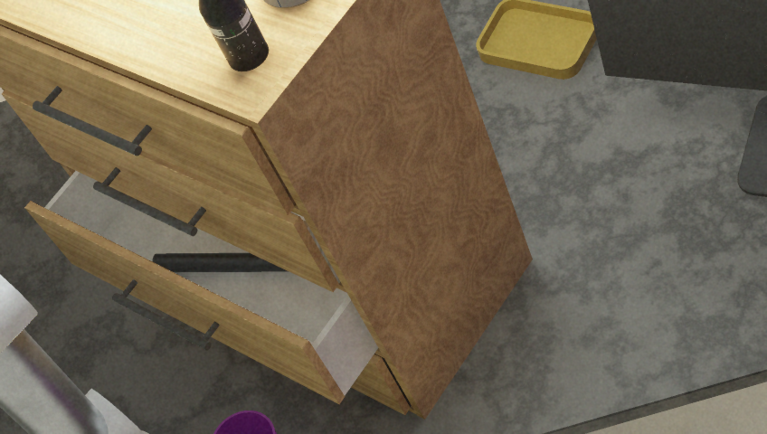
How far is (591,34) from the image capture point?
2065 millimetres

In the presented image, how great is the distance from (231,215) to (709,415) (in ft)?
4.301

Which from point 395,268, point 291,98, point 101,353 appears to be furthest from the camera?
point 101,353

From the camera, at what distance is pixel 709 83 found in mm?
1817

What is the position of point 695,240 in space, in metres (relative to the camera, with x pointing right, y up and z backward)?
(0.413, -0.032, -1.838)

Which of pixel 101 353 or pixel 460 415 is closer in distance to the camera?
pixel 460 415

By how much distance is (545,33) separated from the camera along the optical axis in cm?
211.6

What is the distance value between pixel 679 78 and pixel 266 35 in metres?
0.678

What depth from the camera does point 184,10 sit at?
143.3cm

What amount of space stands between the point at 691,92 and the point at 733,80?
18.4 centimetres

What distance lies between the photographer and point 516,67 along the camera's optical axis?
6.853ft

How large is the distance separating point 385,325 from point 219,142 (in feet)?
1.198

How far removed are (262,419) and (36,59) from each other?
1.815 ft

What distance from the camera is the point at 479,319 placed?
5.996 ft

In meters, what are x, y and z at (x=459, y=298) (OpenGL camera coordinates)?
(0.096, -0.104, -1.760)

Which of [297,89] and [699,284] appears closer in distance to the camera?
[297,89]

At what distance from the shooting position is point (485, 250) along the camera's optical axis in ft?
5.818

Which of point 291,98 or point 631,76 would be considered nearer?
point 291,98

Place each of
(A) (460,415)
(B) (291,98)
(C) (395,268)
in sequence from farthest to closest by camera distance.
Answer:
(A) (460,415), (C) (395,268), (B) (291,98)

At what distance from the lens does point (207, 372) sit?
6.359 ft

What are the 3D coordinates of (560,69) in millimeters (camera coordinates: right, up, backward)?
(260, 217, -2042)

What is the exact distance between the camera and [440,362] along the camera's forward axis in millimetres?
1780

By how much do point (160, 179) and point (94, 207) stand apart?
31.7 centimetres
